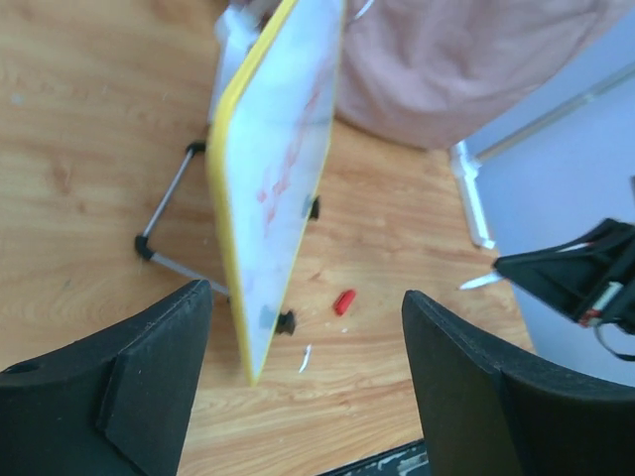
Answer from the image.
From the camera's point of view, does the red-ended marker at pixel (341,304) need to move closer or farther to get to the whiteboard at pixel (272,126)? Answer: closer
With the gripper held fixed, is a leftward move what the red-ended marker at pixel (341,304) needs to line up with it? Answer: yes
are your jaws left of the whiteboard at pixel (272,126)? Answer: no
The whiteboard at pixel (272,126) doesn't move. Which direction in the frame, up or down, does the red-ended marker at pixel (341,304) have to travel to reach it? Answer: up
